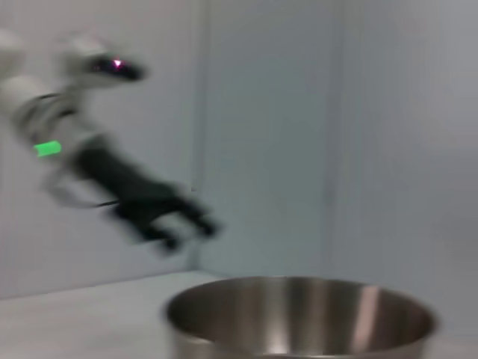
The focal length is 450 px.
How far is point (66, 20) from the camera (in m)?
0.799
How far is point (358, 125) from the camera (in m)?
0.669
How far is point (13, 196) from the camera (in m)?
0.755
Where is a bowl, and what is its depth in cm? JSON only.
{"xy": [299, 315], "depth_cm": 45.5}
